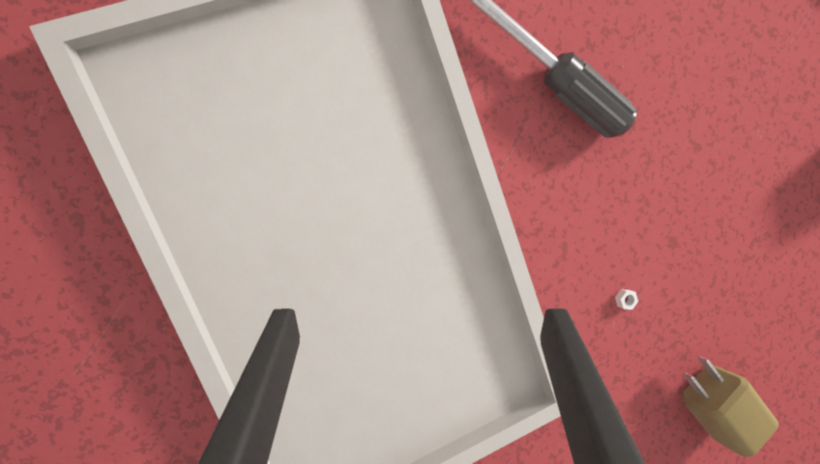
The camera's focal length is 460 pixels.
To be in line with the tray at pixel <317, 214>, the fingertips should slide 45 mm left.
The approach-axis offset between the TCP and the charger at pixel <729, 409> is 63 mm.
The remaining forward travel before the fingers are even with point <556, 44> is 156 mm.
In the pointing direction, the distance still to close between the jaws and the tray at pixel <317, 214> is 86 mm.
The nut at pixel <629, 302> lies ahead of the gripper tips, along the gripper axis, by 101 mm.
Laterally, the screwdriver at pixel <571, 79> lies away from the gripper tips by 71 mm right.
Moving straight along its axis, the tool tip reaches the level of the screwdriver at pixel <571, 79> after 130 mm.
